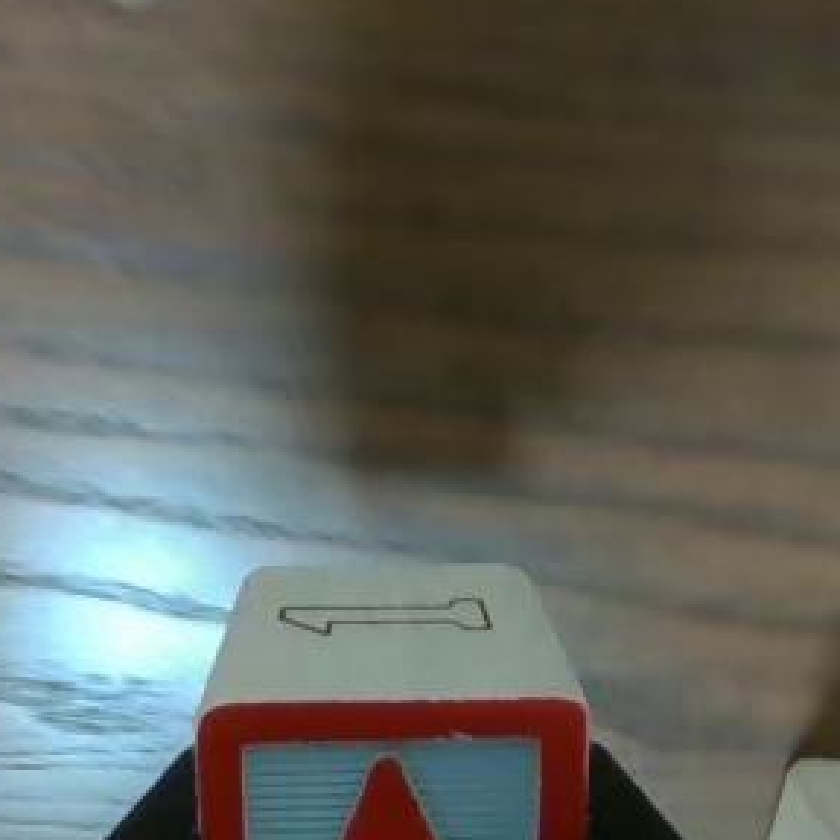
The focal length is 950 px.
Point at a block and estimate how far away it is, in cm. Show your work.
Position in the image: (395, 704)
Endpoints: (199, 774), (584, 774)
Span in the image = 584 − 199 = 385 px
Physical span ≈ 3.0 cm
Distance from the camera = focal length × physical span / span in the image = 950 × 3.0 / 385 = 7.4 cm
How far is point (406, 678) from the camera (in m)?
0.074
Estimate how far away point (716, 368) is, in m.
0.125
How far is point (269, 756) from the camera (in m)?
0.071
